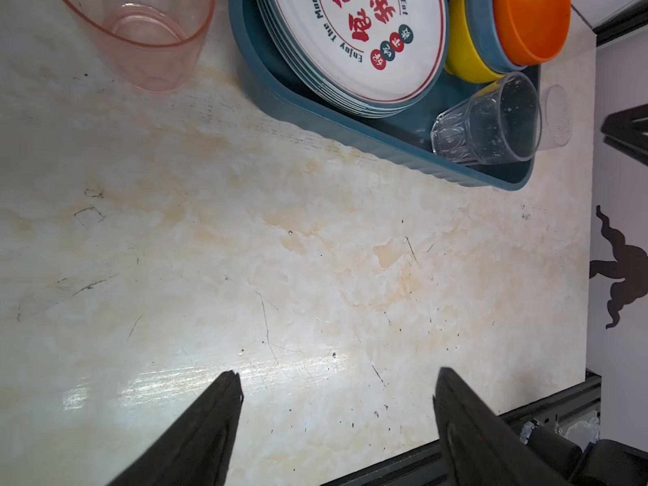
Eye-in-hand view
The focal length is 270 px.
[request] Depth of point (x=195, y=172) from the viewer in cm? Spell it out.
[reply] twenty-two centimetres
[request] Now find how far point (x=558, y=342) is from point (x=23, y=61). (in cm) Spell it out.
[reply] seventy-six centimetres
[request] which one is more distant point (x=442, y=89) or point (x=233, y=272)
[reply] point (x=442, y=89)
[request] Estimate depth: point (x=244, y=264). (in cm) Spell it out.
[reply] twenty-four centimetres
[request] Camera-to-point (x=23, y=61) range in cm? Spell it out.
[reply] seventeen centimetres
